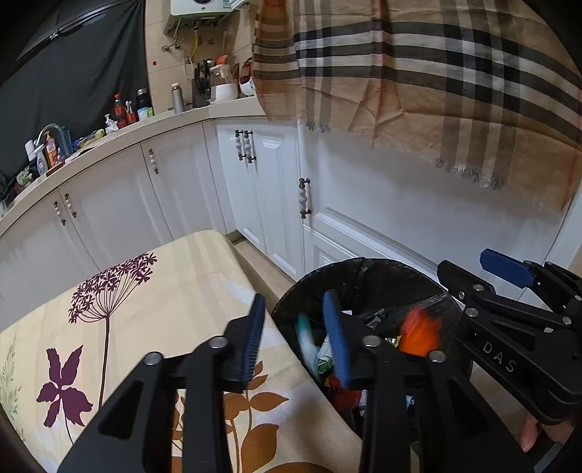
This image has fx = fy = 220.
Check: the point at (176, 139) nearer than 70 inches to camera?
yes

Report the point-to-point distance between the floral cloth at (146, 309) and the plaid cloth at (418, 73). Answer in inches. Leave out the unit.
17.1

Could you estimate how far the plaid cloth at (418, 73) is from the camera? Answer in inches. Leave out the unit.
7.5

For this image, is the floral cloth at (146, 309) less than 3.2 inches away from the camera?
no

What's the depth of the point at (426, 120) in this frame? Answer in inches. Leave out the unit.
8.8

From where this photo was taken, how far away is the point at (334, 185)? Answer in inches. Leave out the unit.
19.7

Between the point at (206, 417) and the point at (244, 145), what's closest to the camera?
point at (206, 417)

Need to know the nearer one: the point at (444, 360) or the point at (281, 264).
point at (444, 360)

